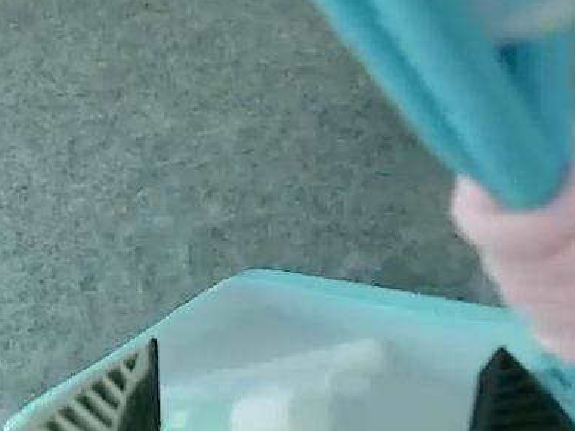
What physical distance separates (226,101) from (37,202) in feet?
0.372

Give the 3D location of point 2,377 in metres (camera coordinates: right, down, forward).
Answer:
(-0.128, 0.073, 0.289)

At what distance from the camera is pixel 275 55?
1.226 ft

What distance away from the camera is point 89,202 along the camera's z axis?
1.090 ft

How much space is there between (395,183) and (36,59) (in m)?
0.217

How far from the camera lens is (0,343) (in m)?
0.296

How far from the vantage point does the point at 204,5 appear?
0.392 metres

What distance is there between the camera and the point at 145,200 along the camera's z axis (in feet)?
1.092

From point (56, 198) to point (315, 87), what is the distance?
0.488ft

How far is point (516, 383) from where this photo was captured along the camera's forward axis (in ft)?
0.349

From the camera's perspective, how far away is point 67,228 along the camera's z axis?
32.5 cm

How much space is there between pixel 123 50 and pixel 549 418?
336 mm

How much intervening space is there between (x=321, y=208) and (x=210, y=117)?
7.9 cm

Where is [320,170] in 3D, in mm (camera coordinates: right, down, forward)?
(16, -23, 342)

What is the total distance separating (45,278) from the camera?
31.2 cm

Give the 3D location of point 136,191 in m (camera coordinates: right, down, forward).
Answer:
(-0.077, -0.013, 0.336)

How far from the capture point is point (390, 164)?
13.54 inches
